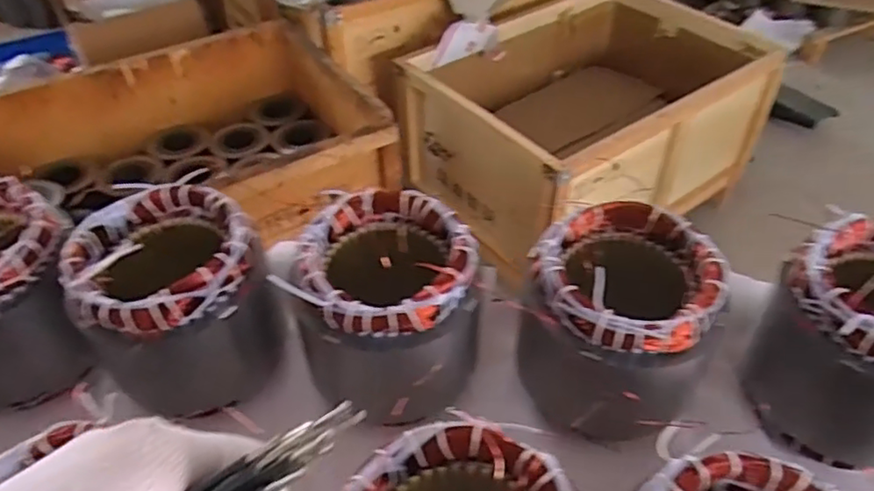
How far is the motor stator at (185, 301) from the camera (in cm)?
53.9
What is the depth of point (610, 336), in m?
0.448
